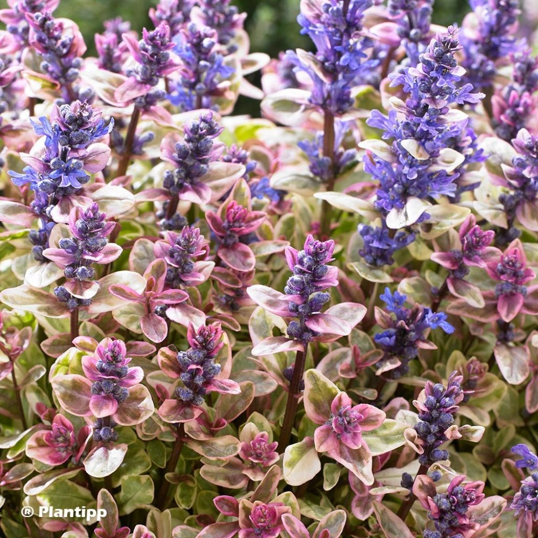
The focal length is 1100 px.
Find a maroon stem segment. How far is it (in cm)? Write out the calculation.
Position in the image: (293, 399)
Opposite edges: (282, 449), (305, 343)
Size in the image = sqrt((305 - 282)^2 + (449 - 343)^2) = 108 px
True size: about 4.2 cm
Distance = focal length * true size / size in the image = 1100 * 4.2 / 108 = 42.8 cm
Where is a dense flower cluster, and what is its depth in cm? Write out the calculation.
Position in the image: (309, 284)
Opposite edges: (299, 339), (316, 240)
Size in the image = sqrt((316 - 299)^2 + (339 - 240)^2) = 100 px
True size: about 3.7 cm
Distance = focal length * true size / size in the image = 1100 * 3.7 / 100 = 40.7 cm
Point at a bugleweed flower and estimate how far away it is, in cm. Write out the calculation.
Position in the image: (423, 128)
Opposite edges: (399, 209), (452, 28)
Size in the image = sqrt((452 - 399)^2 + (209 - 28)^2) = 189 px
True size: about 7.5 cm
Distance = focal length * true size / size in the image = 1100 * 7.5 / 189 = 43.7 cm
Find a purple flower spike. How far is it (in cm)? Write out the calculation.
Position in the image: (437, 417)
Opposite edges: (425, 464), (453, 372)
Size in the image = sqrt((453 - 425)^2 + (464 - 372)^2) = 96 px
True size: about 3.5 cm
Distance = focal length * true size / size in the image = 1100 * 3.5 / 96 = 40.1 cm
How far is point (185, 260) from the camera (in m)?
0.426
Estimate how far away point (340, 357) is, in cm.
45.7
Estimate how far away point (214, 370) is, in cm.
40.5
